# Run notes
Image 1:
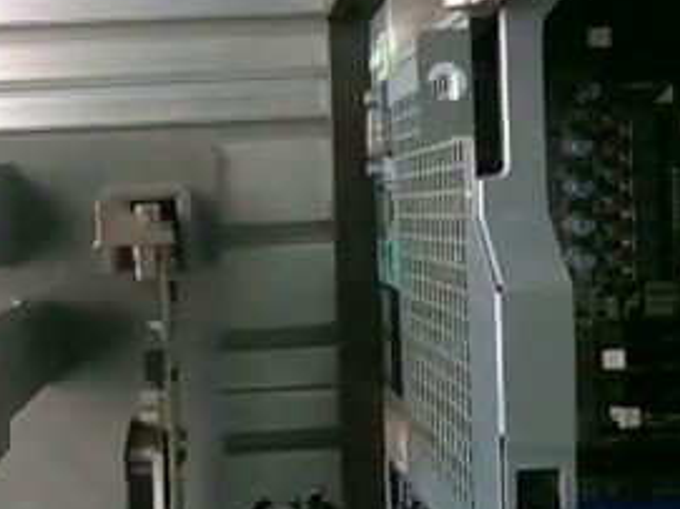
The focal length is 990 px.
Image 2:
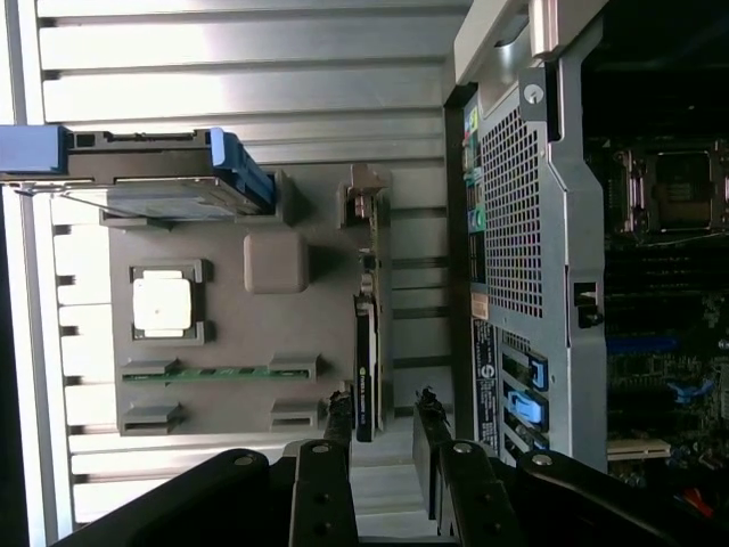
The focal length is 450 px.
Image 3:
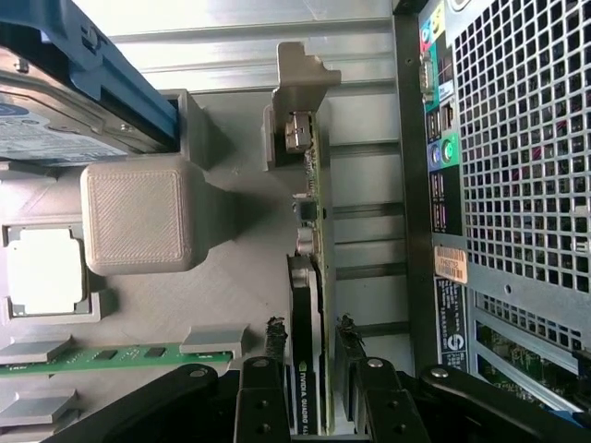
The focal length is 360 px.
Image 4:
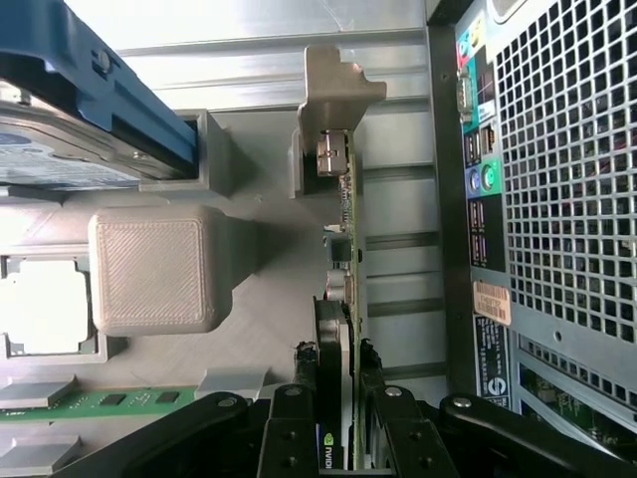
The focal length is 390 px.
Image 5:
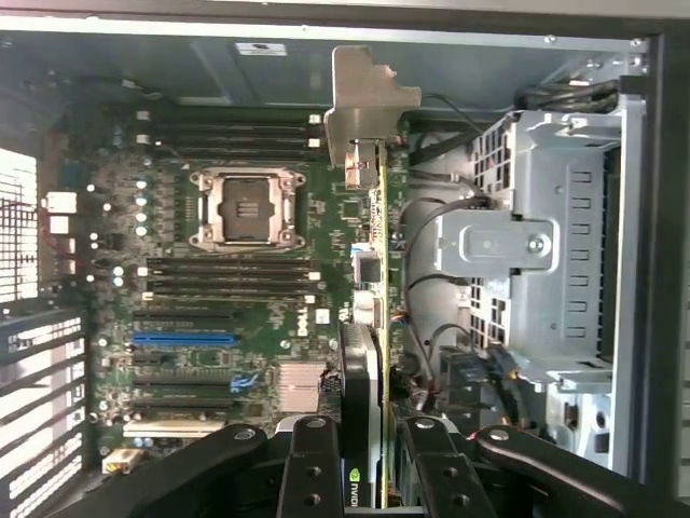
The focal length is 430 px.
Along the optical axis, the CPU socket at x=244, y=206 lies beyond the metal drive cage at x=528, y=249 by 70 mm.
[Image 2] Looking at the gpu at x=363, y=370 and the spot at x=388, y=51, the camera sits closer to the gpu at x=363, y=370.
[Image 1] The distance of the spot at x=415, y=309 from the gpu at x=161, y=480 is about 93 mm.
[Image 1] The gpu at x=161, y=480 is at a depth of 296 mm.
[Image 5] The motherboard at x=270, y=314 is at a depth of 384 mm.
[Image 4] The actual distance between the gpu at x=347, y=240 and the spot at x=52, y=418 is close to 177 mm.
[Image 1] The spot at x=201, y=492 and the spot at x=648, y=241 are 191 mm apart.
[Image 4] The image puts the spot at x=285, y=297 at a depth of 229 mm.
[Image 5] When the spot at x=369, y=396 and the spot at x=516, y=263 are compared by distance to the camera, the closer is the spot at x=369, y=396.
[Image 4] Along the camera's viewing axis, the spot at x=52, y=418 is 195 mm out.
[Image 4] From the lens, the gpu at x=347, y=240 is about 146 mm away.
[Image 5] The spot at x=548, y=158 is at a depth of 303 mm.
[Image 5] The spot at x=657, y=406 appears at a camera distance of 243 mm.
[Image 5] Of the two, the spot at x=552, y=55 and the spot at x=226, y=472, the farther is the spot at x=552, y=55.
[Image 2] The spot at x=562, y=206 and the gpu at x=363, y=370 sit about 150 mm from each other.
